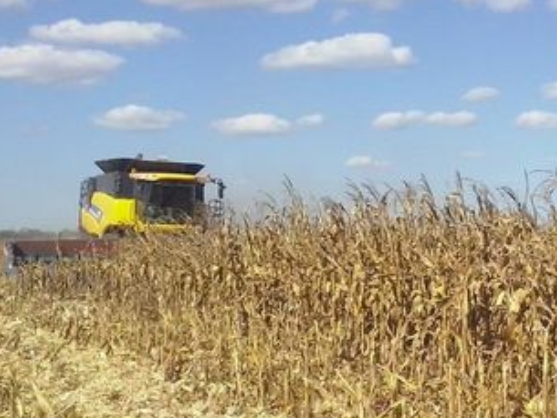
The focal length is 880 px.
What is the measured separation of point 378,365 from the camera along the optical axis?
25.7 ft

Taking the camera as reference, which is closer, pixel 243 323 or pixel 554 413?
pixel 554 413

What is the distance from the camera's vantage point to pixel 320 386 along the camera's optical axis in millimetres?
7360

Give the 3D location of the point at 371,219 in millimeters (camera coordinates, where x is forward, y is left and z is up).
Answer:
(8581, -906, -109)

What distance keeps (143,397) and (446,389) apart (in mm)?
3436

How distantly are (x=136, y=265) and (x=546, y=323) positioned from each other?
303 inches

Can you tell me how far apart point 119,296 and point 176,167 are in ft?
21.0

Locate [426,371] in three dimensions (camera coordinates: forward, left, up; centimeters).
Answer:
(724, -122, -134)

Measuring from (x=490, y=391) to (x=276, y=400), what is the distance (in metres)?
2.18

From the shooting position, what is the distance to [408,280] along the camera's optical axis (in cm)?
781

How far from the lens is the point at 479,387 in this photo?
6.45 metres

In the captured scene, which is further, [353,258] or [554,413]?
[353,258]

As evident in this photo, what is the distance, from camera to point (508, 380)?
6.53 meters

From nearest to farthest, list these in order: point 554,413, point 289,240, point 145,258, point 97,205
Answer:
1. point 554,413
2. point 289,240
3. point 145,258
4. point 97,205

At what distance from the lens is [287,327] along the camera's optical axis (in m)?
8.98

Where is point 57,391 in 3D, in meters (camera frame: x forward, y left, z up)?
(9.19, 2.33, -1.93)

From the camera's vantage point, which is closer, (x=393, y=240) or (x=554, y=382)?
(x=554, y=382)

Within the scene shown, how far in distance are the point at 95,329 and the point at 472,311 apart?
259 inches

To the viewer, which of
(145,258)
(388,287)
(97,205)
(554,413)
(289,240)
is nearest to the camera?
(554,413)

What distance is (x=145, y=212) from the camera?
18.2 metres

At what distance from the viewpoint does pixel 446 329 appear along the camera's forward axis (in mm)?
6973

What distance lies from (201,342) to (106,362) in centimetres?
139

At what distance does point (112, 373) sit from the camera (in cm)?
1009
